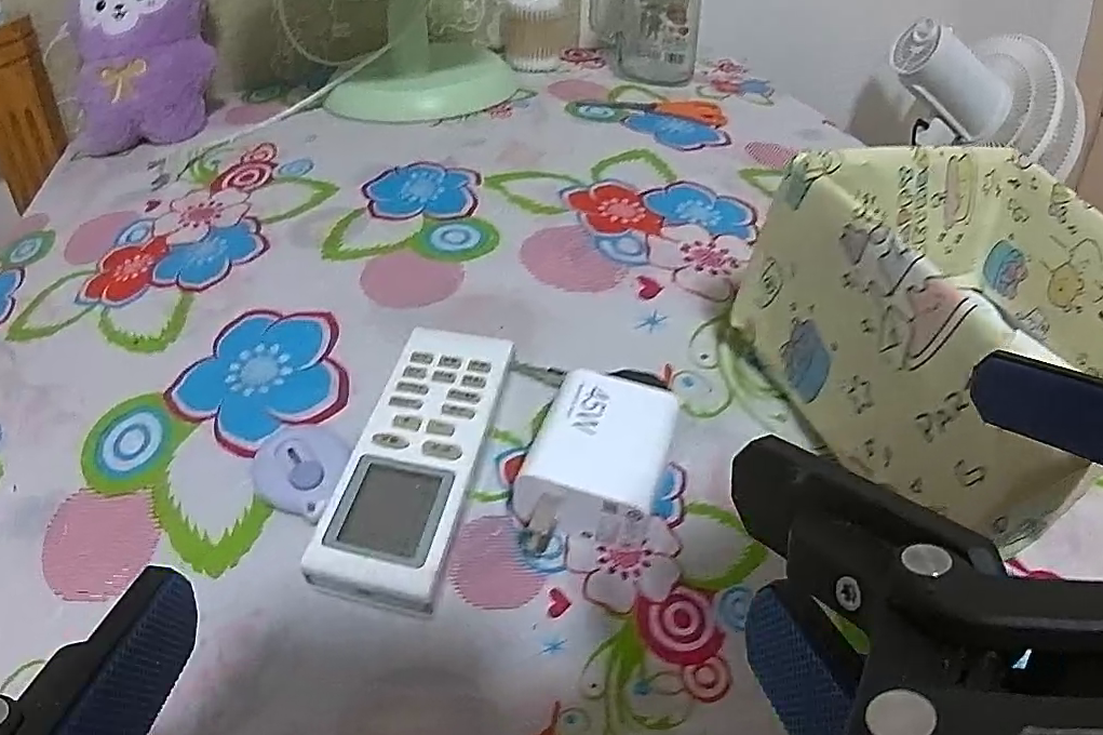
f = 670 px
(1) Which side, right or left, should the arm veer to deliberately nudge the white remote control?
Solution: Left.
(2) Suppose the length of the white remote control minus the length of the purple plush toy came out above zero. Must something have gone wrong?
Solution: Yes.
(3) Which way would a fan aimed from the white remote control at the purple plush toy push the air, left or right as seen by the camera?
Solution: Left.
(4) Suppose a gap were cut just big enough for the white remote control to drop through. Could the purple plush toy be dropped through it?
Solution: No.
(5) If the photo is rotated 90 degrees clockwise, which ends up farther left: the purple plush toy or the white remote control?
Solution: The white remote control.
(6) If the camera were level and pointing due north, would the purple plush toy be toward the east or west?
Solution: West.
